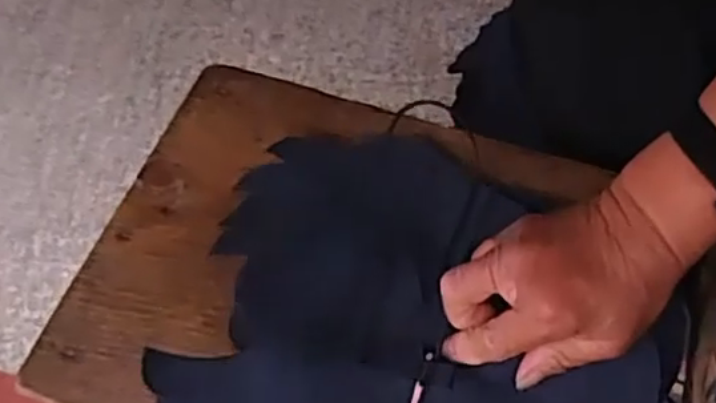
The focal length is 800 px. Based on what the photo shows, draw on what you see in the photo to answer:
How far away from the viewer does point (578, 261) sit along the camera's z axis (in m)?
0.383

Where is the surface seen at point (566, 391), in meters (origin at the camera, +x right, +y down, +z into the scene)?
(0.108, 0.099, 0.405)

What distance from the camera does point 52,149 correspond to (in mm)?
1148

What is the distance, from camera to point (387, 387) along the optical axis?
1.382ft

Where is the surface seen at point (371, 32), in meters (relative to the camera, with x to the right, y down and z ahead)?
(0.024, -0.225, 1.085)

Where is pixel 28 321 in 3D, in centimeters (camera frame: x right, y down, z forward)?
(-36.2, 13.6, 103.6)

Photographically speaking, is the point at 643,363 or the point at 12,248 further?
the point at 12,248

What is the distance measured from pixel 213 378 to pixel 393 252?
0.112m

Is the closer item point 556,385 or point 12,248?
point 556,385

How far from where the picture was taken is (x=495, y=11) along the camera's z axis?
1.036 metres

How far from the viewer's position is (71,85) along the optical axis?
1184 millimetres

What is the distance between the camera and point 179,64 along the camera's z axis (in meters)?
1.144

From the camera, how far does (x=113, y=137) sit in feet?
3.663

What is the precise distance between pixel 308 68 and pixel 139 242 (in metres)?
0.583

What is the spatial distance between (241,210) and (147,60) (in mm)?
725

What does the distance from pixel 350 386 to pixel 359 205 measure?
4.15 inches

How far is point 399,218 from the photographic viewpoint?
18.32 inches

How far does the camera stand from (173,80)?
44.59 inches

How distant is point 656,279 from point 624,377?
0.188 ft

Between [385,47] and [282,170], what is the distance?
0.594 m
